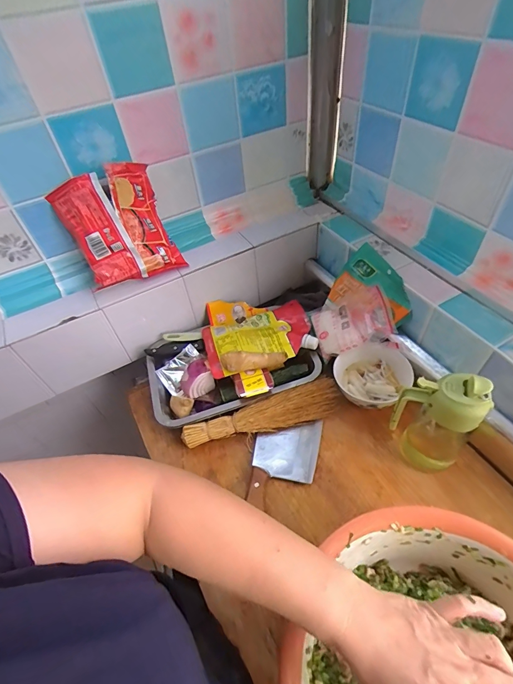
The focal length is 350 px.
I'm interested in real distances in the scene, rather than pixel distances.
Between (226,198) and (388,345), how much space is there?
1.378ft

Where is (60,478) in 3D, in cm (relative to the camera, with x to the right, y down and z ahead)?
(-15.0, 10.5, 26.9)

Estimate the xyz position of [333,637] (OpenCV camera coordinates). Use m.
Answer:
(0.059, 0.228, 0.271)

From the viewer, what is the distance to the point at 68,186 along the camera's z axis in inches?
21.60

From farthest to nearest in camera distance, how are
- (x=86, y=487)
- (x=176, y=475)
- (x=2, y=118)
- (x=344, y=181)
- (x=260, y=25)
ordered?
(x=344, y=181), (x=260, y=25), (x=2, y=118), (x=176, y=475), (x=86, y=487)

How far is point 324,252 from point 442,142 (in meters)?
0.28

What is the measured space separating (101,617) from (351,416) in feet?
1.52

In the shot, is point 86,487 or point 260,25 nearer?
point 86,487

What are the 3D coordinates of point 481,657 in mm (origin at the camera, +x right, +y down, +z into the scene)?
(174, 243, 271)

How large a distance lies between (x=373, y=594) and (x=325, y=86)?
2.432 feet

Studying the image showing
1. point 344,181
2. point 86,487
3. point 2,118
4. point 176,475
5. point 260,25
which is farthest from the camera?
point 344,181

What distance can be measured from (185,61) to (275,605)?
2.271 ft

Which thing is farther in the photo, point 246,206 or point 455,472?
point 246,206

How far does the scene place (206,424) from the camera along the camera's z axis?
57.8cm

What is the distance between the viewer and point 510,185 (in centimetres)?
45.1

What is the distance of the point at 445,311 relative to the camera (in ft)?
1.69

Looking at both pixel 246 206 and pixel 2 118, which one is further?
pixel 246 206

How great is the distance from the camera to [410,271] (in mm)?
613

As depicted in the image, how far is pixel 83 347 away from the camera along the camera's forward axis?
0.63m

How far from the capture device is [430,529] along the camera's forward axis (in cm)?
39.5

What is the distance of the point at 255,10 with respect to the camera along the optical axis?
1.729 feet

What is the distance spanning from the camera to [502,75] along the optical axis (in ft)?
1.36

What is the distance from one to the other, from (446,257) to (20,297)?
72.5cm
